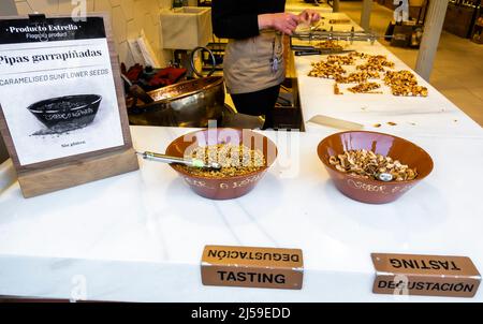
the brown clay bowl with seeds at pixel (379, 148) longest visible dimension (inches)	9.2
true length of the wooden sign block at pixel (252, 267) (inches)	6.8
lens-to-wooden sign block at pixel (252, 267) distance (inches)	32.2
